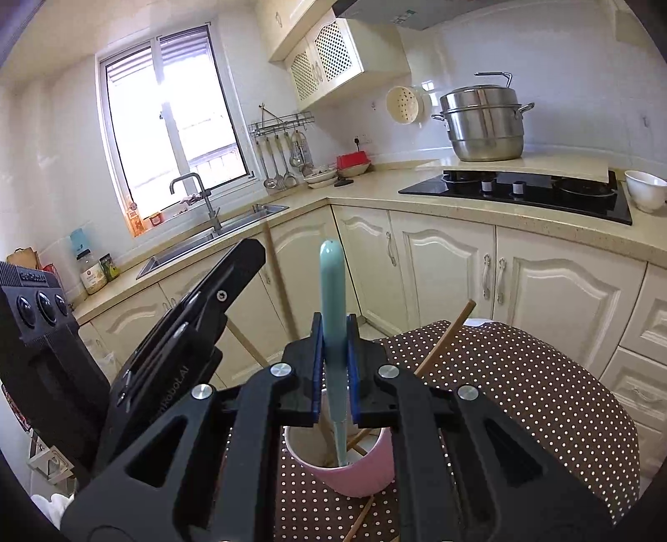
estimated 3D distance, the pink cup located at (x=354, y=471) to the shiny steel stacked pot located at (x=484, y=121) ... 84.1 cm
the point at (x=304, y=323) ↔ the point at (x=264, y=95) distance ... 141.9 cm
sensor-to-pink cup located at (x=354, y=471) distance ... 13.8 cm
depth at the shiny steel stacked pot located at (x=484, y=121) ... 58.9 cm
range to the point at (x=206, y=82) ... 124.9 cm
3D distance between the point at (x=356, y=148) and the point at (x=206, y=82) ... 116.9 cm
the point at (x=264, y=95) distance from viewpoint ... 137.2 cm
